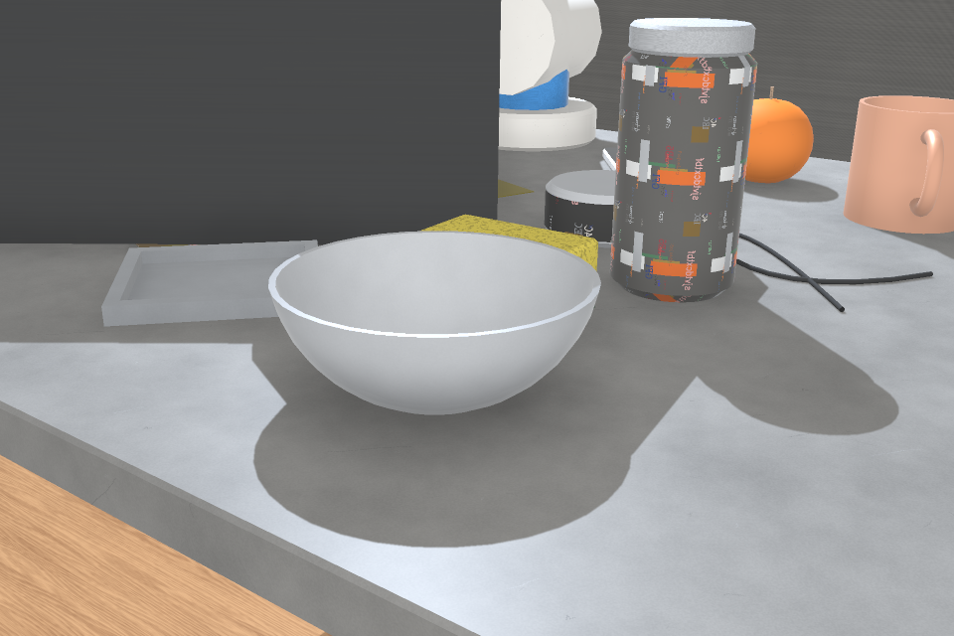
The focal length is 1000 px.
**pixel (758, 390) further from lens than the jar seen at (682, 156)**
No

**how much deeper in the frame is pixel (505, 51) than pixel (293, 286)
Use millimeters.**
481

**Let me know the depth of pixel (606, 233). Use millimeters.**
648

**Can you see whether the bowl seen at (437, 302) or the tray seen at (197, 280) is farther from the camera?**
tray

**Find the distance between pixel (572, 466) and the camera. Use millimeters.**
384

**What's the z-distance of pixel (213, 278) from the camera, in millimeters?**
580

